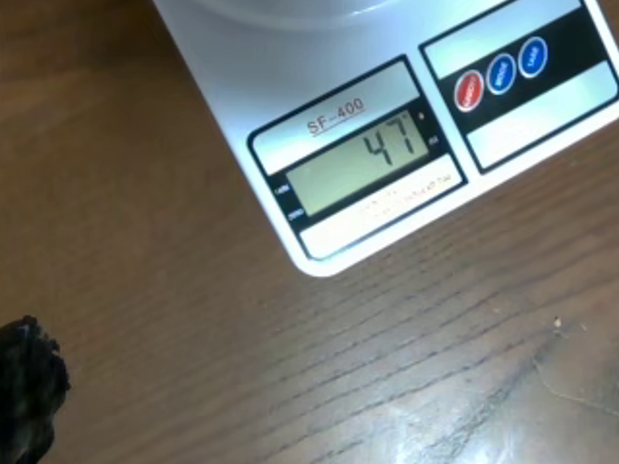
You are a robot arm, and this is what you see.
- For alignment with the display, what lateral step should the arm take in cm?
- Right: 0.6 cm.
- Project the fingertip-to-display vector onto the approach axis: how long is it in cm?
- 14.2 cm.
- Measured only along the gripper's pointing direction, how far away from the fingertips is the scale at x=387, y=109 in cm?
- 14.8 cm.
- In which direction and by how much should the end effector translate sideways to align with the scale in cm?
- Right: 0.9 cm.
